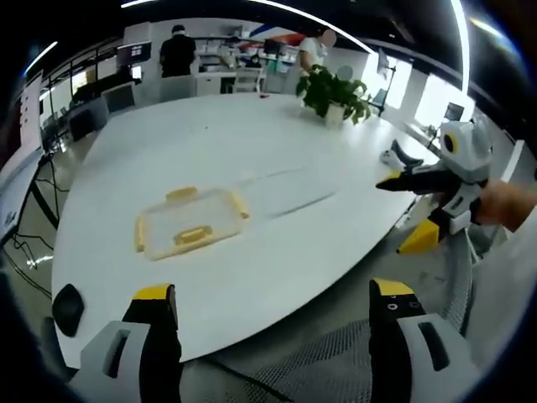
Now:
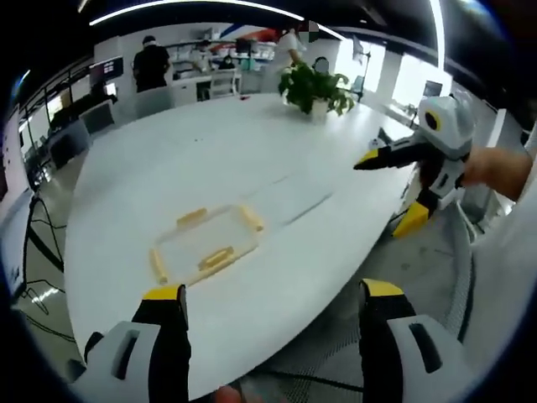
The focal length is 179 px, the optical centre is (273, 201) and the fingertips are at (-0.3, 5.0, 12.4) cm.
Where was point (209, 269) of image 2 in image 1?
[185, 245]
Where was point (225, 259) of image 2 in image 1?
[202, 238]
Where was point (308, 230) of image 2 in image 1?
[297, 226]
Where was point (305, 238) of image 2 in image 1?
[292, 234]
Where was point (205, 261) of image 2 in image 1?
[181, 235]
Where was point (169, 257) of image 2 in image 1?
[152, 228]
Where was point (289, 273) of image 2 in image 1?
[267, 265]
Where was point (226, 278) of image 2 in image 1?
[202, 257]
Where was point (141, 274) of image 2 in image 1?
[124, 240]
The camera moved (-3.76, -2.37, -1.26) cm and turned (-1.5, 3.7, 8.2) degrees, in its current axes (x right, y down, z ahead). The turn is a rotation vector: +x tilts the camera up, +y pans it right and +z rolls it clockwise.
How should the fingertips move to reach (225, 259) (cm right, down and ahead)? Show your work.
In image 1: (202, 238)
Lens distortion: small
With the camera's turn undone = (202, 238) rotated by (1.5, -3.7, -8.2) degrees = (195, 245)
Disparity in x = 195 - 225 = -30 px
Pixels from centre = 195 - 273 = -78 px
Depth = (focal length * move right - pixels from centre * move ahead) / disparity = (179 * (-3.76) - (-78) * (-1.26)) / (-30) = (-673.04 - 98.28) / (-30) = -771.32 / (-30) = 25.7 cm
Right of the camera ~ -7.4 cm
Down from the camera ~ 8.9 cm
Offset = (right, down, depth) - fingertips = (-7.4, 8.9, 25.7) - (-0.3, 5.0, 12.4) = (-7.1, 3.9, 13.3) cm
Between the fingers? no
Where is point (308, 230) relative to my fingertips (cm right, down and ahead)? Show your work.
In image 1: (297, 226)
Lens distortion: small
With the camera's turn undone = (297, 226) rotated by (1.5, -3.7, -8.2) degrees = (288, 218)
Disparity in x = 288 - 308 = -20 px
Pixels from centre = 288 - 273 = 15 px
Depth = (focal length * move right - pixels from centre * move ahead) / disparity = (179 * (-3.76) - 15 * (-1.26)) / (-20) = (-673.04 - (-18.9)) / (-20) = -654.14 / (-20) = 32.7 cm
Right of the camera ~ 6.6 cm
Down from the camera ~ 5.4 cm
Offset = (right, down, depth) - fingertips = (6.6, 5.4, 32.7) - (-0.3, 5.0, 12.4) = (6.9, 0.4, 20.3) cm
Between the fingers? no
